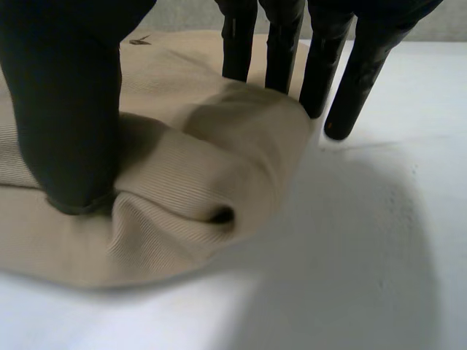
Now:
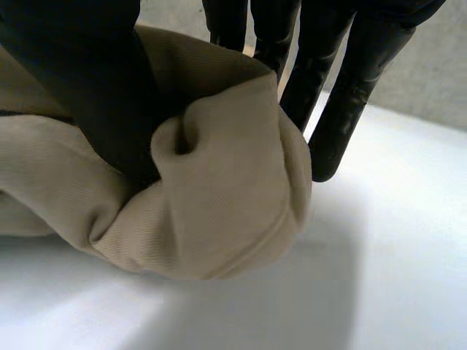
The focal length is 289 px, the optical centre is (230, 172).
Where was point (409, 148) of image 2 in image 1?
[442, 66]
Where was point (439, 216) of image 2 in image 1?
out of view
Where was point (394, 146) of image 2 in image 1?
[427, 68]
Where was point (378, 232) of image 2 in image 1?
[433, 128]
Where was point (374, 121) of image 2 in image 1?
[400, 53]
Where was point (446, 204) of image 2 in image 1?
out of view
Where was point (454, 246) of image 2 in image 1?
out of view
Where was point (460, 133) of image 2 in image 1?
out of view
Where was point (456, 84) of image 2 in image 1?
out of view
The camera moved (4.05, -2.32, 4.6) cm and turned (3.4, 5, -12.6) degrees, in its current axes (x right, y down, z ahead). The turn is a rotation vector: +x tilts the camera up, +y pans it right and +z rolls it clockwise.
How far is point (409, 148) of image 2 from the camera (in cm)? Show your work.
Same point in image 1: (442, 66)
Lens distortion: small
With the camera's turn undone = (442, 66) rotated by (-3.4, -5, 12.6) degrees = (417, 133)
Parallax in y = 133 − 148 = -15 px
Pixels from centre = 133 − 172 = -39 px
Depth = (focal length × move down − pixels from centre × move ahead) / parallax = (289 × (-2.32) − (-39) × 4.6) / (-15) = (-670.48 − (-179.4)) / (-15) = -491.08 / (-15) = 32.7 cm
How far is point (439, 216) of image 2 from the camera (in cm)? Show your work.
Same point in image 1: out of view, so can't triangulate
Estimated depth ≈ 18.9 cm
